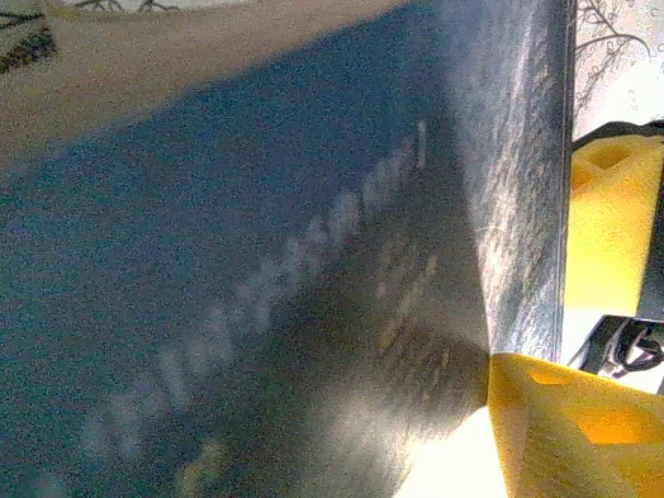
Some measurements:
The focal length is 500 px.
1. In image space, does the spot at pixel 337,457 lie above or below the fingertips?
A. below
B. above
A
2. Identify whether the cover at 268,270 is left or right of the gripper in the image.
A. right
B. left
B
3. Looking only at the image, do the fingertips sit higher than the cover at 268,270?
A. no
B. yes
A
